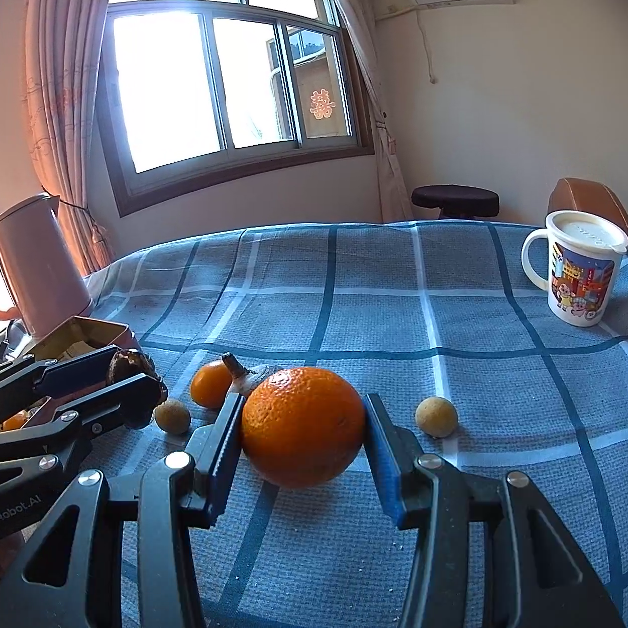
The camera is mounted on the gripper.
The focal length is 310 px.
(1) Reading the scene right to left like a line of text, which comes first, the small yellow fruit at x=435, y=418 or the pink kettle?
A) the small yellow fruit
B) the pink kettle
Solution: A
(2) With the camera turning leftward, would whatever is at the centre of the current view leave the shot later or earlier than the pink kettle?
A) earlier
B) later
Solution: A
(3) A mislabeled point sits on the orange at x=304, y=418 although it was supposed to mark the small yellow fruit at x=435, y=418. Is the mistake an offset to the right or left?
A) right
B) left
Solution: B
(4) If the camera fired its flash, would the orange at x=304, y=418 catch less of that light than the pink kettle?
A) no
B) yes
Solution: A
